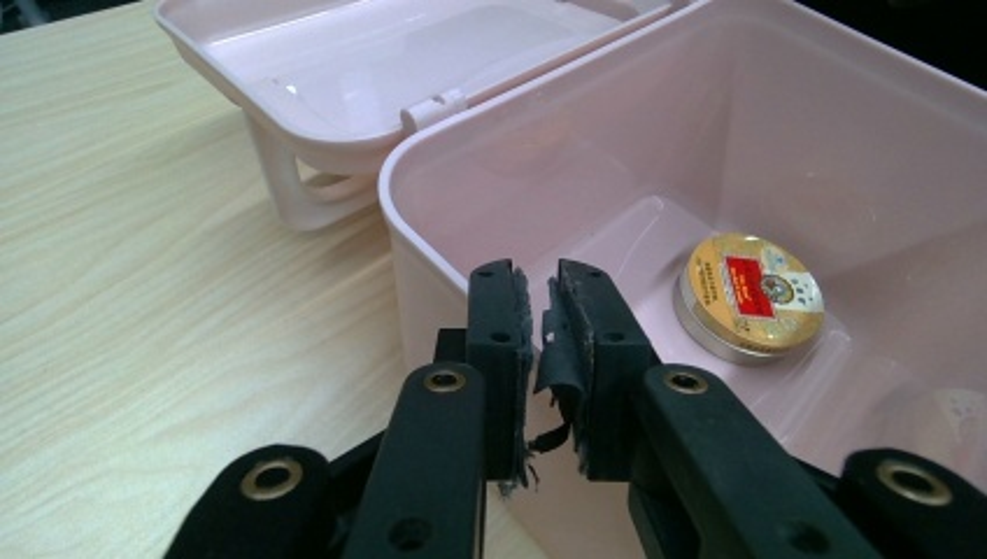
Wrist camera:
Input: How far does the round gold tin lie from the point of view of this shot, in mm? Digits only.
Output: 248
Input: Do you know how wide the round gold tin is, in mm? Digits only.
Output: 68
